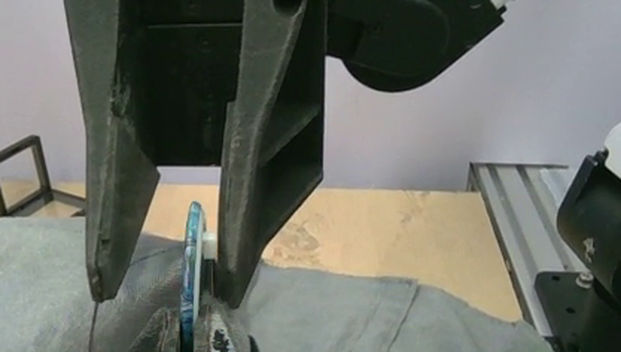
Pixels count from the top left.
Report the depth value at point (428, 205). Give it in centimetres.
67.3 cm.
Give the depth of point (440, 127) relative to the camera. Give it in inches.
27.8 in.
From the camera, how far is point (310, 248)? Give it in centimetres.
59.9 cm.
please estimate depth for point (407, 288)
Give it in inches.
21.1 in.
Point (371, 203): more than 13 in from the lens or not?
Yes.
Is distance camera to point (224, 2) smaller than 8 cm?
No.
